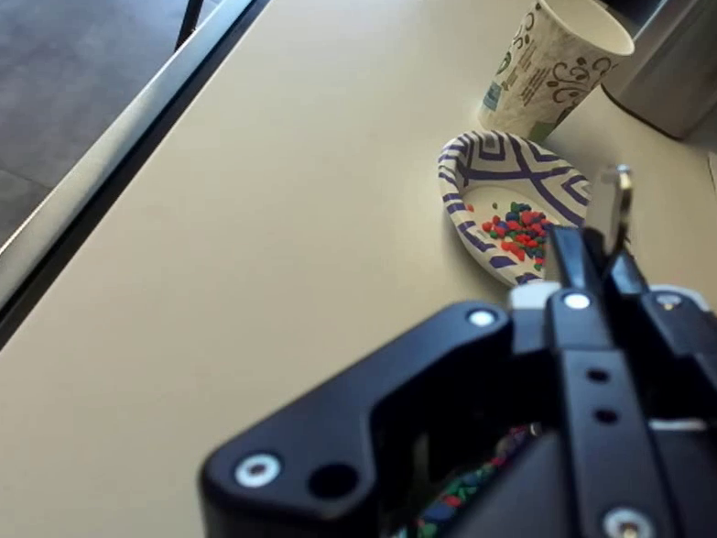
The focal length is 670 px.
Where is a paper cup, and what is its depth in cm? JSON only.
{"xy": [570, 44], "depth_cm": 47.2}
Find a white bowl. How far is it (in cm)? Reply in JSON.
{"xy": [501, 170], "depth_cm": 48.7}
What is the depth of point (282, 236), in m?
0.362
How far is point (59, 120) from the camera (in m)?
1.370
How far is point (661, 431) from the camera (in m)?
0.096
